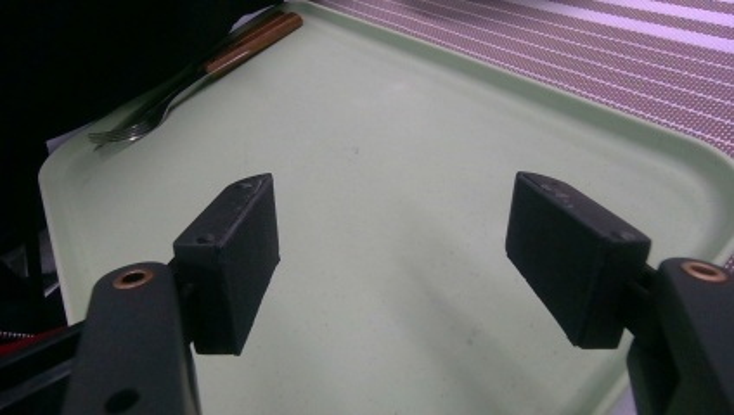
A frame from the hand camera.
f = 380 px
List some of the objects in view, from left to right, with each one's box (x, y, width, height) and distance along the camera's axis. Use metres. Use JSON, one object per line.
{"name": "pale green tray", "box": [40, 3, 694, 412], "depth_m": 0.215}
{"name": "fork with brown handle", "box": [88, 12, 215, 133], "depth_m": 0.338}
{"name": "striped woven placemat", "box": [312, 0, 422, 157], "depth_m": 0.208}

